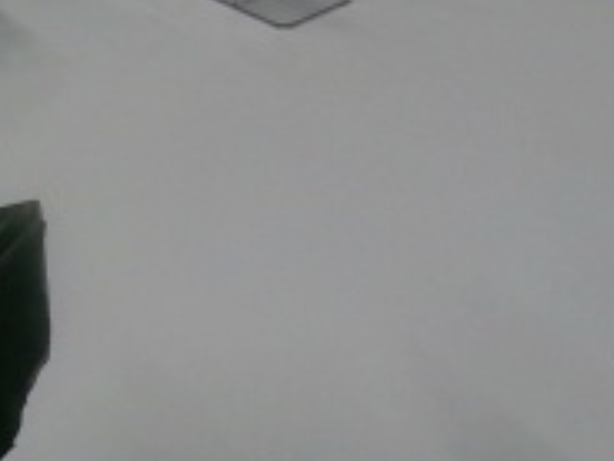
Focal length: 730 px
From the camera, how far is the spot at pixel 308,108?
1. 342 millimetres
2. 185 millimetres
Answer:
1. 342 millimetres
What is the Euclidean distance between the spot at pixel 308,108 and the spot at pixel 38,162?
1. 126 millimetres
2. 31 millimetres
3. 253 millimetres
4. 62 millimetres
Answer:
1. 126 millimetres
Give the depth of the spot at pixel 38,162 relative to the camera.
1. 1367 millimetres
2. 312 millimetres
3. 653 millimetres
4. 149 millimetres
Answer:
2. 312 millimetres
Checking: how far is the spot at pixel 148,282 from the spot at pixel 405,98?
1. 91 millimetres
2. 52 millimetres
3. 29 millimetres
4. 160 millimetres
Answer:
4. 160 millimetres
